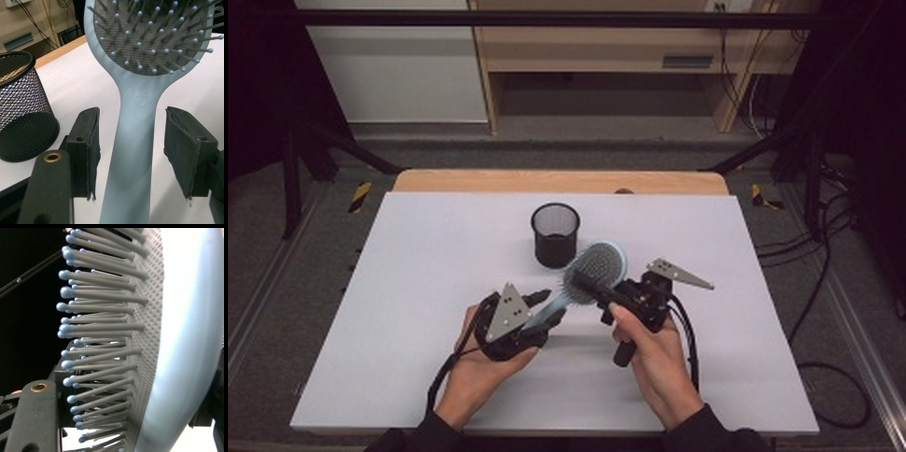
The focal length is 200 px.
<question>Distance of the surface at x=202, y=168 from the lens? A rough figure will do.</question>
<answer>~7 cm</answer>
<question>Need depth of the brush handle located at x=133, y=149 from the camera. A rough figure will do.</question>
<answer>~9 cm</answer>
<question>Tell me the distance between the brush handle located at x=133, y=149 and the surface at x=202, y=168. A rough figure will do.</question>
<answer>~3 cm</answer>
